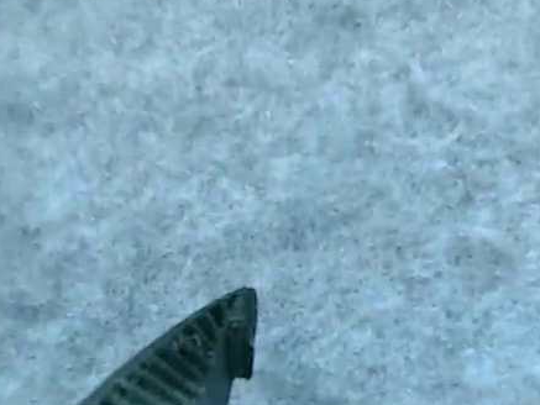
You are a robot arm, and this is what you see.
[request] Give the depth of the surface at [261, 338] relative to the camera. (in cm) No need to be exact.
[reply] It's about 13 cm away.
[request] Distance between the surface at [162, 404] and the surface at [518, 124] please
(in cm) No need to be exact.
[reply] About 11 cm, straight-line.
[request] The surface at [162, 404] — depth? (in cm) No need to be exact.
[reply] That's 9 cm.
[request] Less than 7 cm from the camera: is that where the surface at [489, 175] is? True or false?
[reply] false
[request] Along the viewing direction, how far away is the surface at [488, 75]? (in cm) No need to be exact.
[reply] Roughly 14 cm from the viewpoint.
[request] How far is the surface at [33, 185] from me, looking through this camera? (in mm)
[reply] 143 mm.
